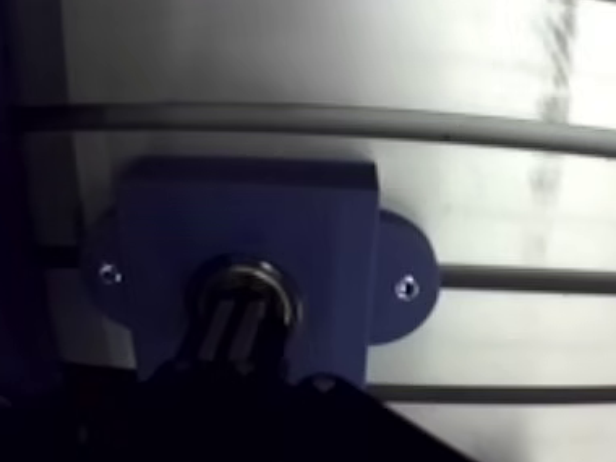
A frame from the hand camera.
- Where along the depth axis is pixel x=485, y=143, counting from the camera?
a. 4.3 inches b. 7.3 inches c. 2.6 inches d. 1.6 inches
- b.
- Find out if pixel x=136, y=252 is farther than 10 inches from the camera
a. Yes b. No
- b.
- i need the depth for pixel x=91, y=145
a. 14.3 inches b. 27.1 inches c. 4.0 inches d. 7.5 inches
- d.
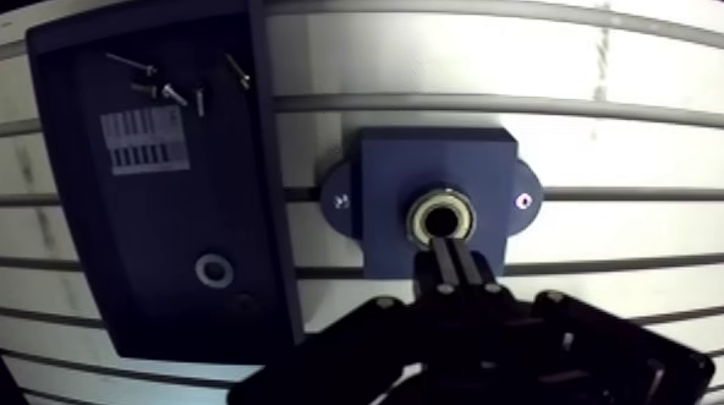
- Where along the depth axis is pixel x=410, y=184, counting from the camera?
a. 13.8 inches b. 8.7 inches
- b.
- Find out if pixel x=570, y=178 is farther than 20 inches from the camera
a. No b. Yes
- a.
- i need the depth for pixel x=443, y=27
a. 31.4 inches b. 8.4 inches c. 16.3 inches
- b.
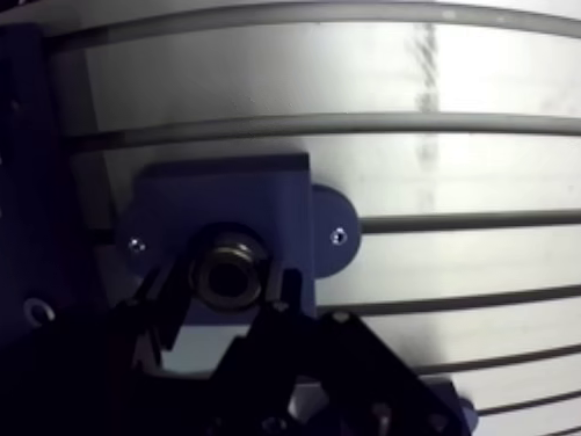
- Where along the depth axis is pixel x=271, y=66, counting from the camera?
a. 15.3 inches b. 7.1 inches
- b.
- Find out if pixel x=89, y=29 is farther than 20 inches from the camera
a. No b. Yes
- a.
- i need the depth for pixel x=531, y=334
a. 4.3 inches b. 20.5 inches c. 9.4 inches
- c.
